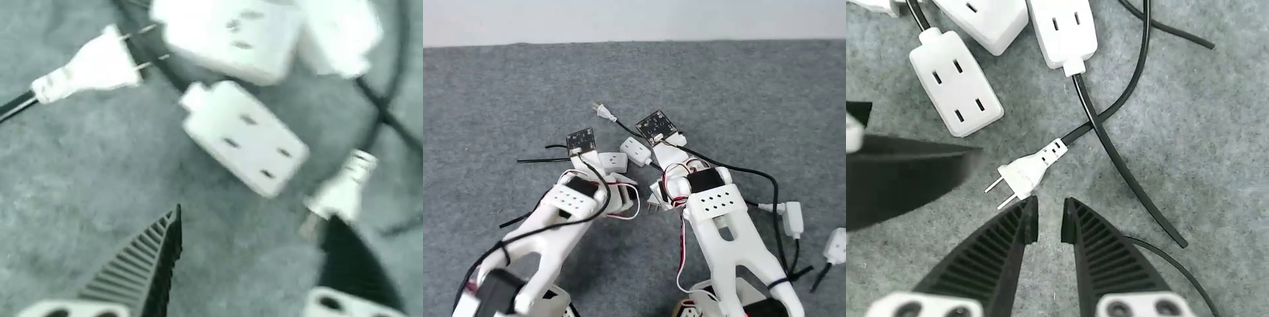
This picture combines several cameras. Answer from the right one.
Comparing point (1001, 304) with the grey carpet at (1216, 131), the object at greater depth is the grey carpet at (1216, 131).
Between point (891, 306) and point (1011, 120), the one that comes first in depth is point (891, 306).
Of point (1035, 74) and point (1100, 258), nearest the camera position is point (1100, 258).
